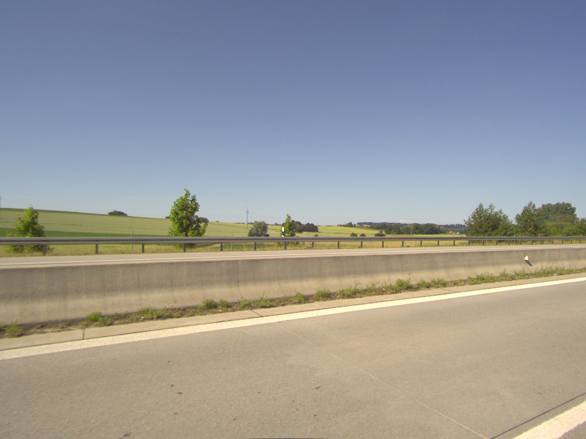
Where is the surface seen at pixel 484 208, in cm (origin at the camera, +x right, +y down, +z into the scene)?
(2098, -114, 3982)

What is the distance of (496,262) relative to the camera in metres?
10.9

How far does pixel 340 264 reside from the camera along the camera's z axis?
25.8ft

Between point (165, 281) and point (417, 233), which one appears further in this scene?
point (417, 233)

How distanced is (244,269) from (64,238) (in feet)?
42.5

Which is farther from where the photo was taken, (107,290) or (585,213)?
(585,213)

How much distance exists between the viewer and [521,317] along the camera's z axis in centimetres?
588

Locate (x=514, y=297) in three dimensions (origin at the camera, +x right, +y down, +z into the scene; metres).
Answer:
(4.53, 1.55, 7.44)

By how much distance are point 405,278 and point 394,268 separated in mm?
347

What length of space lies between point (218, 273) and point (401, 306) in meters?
3.31

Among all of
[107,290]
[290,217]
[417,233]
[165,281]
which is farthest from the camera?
[290,217]

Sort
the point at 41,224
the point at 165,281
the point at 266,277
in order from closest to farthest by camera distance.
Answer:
the point at 165,281, the point at 266,277, the point at 41,224

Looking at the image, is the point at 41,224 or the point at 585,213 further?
the point at 585,213

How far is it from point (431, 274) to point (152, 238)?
1343 cm

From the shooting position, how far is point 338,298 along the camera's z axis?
7066 mm

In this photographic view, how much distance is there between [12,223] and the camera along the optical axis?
20.3 metres

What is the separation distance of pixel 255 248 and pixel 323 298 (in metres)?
13.0

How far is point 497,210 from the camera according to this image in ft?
137

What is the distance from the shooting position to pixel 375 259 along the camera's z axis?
8.40m

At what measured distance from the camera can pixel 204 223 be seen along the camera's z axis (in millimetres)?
24173

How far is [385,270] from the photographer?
8.50m

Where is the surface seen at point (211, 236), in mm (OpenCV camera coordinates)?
(-4350, 877, 19260)

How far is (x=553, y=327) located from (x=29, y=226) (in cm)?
2444
